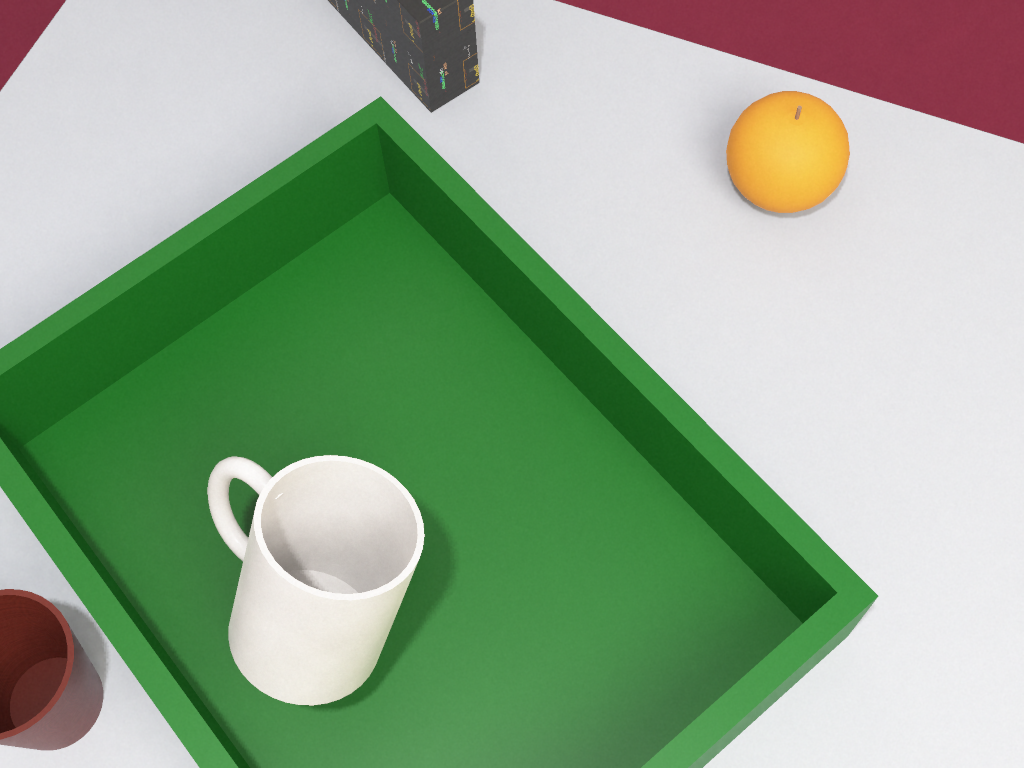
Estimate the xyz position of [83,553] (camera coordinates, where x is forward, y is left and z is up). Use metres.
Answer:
(0.662, 0.215, -0.085)

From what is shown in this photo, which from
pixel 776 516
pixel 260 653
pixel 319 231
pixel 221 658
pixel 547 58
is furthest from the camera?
pixel 547 58

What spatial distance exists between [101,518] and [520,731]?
26.5 centimetres

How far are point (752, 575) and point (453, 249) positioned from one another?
10.36 inches

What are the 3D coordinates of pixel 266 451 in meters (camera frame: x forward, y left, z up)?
(0.763, 0.142, -0.039)

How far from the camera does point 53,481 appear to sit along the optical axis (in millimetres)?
758

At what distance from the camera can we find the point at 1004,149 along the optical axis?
84.5cm

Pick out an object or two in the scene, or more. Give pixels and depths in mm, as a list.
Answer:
- mug [324,549]: 656 mm

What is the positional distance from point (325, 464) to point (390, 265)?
9.50 inches

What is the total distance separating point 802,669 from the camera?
0.65 meters

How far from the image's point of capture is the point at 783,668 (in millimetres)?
628

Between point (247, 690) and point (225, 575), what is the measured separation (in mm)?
66

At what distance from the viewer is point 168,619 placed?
2.364 ft

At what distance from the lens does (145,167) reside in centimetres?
85.6

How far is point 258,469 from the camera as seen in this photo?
0.60m

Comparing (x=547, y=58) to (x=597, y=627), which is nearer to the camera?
(x=597, y=627)

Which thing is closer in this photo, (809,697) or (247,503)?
(809,697)

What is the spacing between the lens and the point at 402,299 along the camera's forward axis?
0.81 meters
